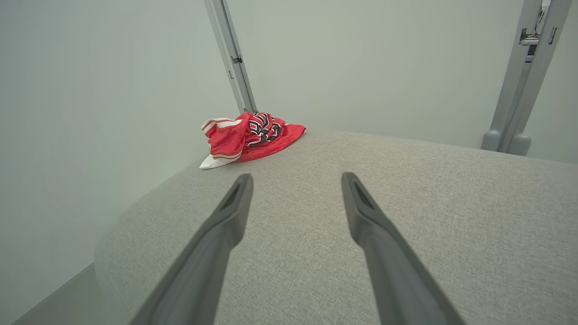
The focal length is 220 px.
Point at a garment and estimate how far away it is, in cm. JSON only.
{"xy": [247, 138], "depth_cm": 45.2}
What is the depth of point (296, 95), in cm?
97.1
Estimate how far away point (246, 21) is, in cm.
92.0
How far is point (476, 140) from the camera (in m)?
0.66
